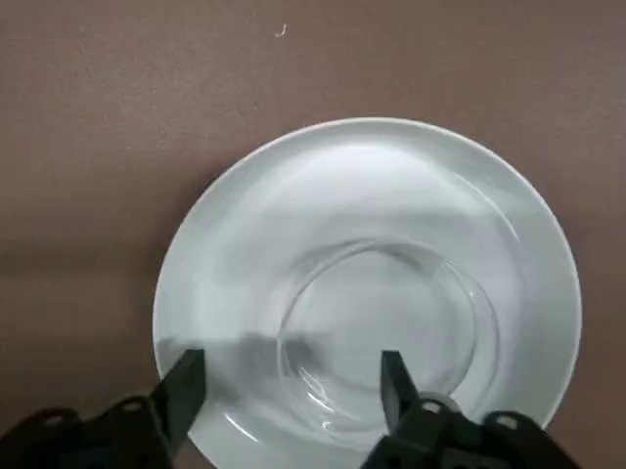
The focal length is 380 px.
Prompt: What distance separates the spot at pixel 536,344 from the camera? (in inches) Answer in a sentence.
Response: The spot at pixel 536,344 lies at roughly 7.0 inches from the camera.

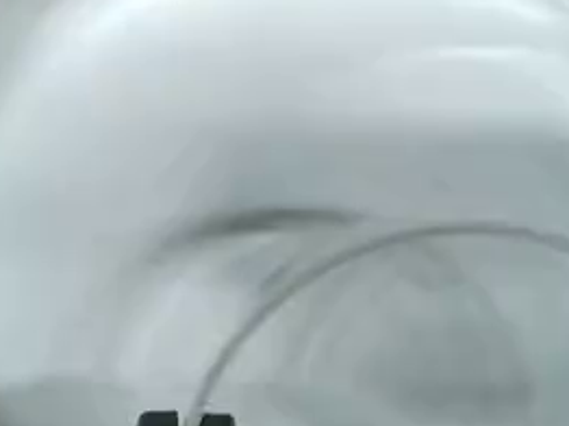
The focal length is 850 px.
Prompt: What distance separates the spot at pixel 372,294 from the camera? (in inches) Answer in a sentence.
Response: The spot at pixel 372,294 lies at roughly 7.4 inches from the camera.

